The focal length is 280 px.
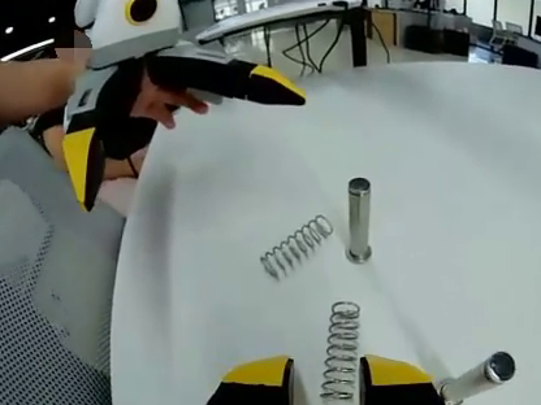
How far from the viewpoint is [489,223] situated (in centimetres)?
15.8

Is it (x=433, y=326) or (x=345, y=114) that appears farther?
(x=345, y=114)

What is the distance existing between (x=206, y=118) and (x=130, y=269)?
29.2 cm

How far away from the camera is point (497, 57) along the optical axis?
115.43 inches

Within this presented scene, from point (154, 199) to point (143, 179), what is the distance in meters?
0.061

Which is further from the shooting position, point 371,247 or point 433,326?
point 371,247

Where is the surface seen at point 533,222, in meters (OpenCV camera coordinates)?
(0.208, 0.008, 0.145)

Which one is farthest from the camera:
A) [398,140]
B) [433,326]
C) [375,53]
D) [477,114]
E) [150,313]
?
[375,53]

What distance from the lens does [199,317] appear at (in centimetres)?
16.0

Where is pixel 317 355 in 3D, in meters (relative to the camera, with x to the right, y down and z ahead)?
(0.023, 0.079, 0.125)

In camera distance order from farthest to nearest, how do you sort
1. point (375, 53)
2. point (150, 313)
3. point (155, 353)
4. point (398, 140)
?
point (375, 53) → point (398, 140) → point (150, 313) → point (155, 353)

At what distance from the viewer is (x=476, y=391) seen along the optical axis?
0.062 meters

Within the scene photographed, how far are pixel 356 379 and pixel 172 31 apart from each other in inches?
10.68

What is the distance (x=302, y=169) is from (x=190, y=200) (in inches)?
4.32

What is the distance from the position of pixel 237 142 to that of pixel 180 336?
236 mm

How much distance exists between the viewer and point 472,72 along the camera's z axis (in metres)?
0.463

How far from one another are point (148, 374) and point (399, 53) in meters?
4.817

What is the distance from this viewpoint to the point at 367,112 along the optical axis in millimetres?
330

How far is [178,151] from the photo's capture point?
1.166 ft

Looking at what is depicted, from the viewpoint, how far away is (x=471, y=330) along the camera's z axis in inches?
4.26

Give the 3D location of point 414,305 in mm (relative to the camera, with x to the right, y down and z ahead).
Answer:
(80, 57, 131)

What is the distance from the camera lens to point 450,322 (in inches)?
4.58

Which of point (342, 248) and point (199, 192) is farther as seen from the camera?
point (199, 192)
